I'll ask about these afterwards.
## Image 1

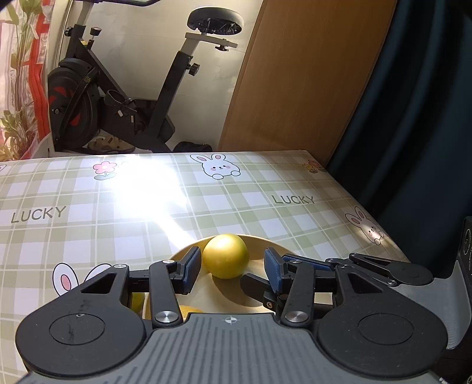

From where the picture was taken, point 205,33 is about 64 centimeters away.
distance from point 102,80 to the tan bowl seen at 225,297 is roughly 99 centimeters
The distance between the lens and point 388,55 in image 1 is 35 centimeters.
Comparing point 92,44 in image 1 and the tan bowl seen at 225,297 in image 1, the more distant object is point 92,44 in image 1.
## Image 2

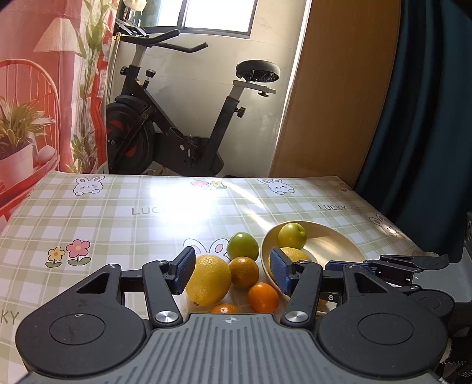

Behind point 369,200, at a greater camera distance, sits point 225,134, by 71 centimeters.
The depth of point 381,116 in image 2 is 56 centimeters.
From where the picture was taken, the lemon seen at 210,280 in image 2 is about 22 centimeters away.
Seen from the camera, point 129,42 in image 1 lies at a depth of 87 centimeters.
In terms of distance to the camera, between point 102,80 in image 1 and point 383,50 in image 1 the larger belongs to point 102,80 in image 1.
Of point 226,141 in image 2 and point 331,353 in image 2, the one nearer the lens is point 331,353 in image 2.
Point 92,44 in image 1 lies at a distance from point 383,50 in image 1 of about 108 centimeters.
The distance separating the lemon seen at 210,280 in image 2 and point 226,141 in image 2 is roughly 128 centimeters.
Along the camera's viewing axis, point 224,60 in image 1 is 106 centimeters out.
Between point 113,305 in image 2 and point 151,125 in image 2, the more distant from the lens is point 151,125 in image 2.
